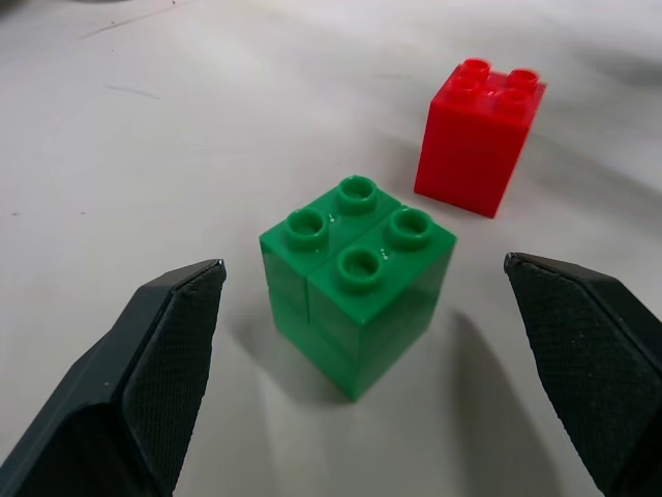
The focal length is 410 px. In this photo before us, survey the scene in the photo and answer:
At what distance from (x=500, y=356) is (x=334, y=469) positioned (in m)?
0.053

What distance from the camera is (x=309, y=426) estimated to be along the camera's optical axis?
0.099 m

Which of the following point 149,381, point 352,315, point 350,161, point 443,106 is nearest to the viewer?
point 149,381

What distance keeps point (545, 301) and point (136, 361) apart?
7.9 centimetres

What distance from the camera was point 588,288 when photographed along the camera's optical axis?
0.072 metres

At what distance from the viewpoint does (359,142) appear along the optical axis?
177mm

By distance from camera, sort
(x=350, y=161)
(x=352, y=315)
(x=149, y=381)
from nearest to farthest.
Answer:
(x=149, y=381), (x=352, y=315), (x=350, y=161)

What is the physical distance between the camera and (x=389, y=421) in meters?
0.100

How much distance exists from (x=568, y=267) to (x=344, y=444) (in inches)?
2.52

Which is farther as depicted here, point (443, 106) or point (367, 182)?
point (443, 106)

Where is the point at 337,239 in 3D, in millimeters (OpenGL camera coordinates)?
(2, 2, -95)

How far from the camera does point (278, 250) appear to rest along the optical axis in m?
0.092

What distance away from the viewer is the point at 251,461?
0.092 meters

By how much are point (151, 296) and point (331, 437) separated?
0.178ft

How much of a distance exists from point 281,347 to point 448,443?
4.9cm

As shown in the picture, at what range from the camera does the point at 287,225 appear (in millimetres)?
92

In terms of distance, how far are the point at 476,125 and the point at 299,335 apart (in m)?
0.085

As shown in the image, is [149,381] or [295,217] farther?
[295,217]

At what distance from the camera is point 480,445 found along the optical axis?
0.309 feet

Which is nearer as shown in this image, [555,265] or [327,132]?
[555,265]

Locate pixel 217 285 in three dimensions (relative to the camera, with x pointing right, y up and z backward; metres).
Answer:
(-0.028, -0.009, -0.099)

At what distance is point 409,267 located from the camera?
0.090 m

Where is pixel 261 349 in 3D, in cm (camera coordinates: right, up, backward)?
(-1.9, -2.7, -11.2)
